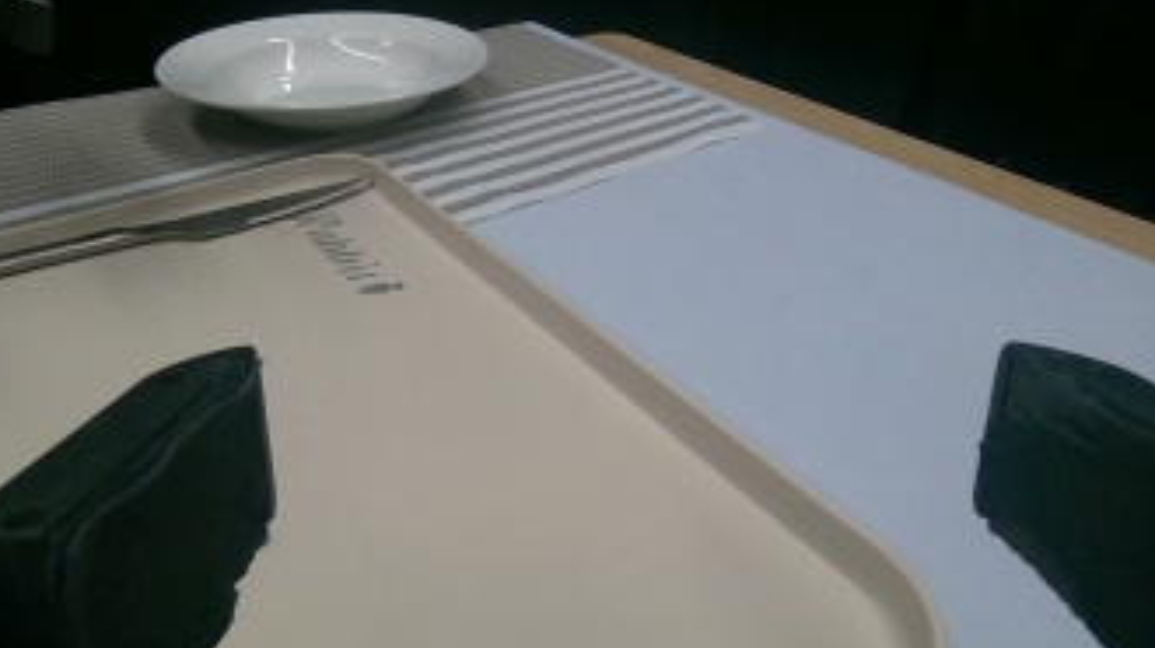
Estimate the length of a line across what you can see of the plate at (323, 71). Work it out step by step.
Physical size ≈ 20.2 cm
Edge pixels: (155, 73), (477, 73)
Apparent size = 477 - 155 = 322 px
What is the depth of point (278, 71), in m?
0.541
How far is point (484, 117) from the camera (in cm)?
51.1
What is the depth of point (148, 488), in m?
0.062
